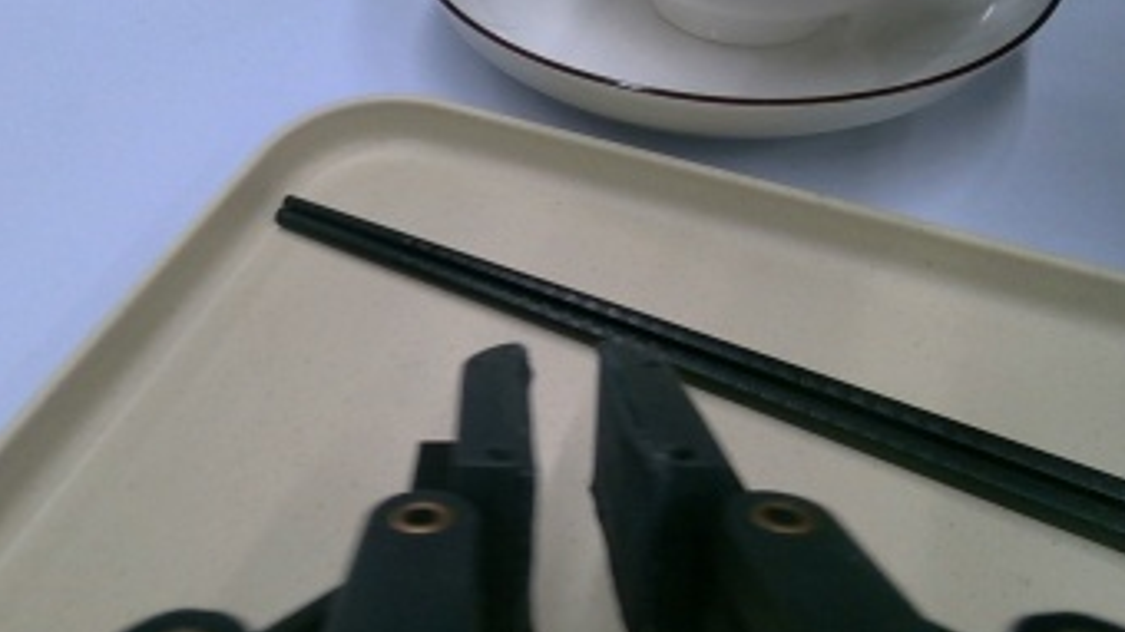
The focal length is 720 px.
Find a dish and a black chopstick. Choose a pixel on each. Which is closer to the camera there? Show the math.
Dish: pixel (567, 28), depth ≈ 20.9 cm
Black chopstick: pixel (1106, 507), depth ≈ 12.6 cm
Compare the depths: 12.6 < 20.9
Answer: black chopstick
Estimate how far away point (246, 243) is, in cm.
17.2
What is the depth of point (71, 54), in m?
0.22
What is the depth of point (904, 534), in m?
0.13
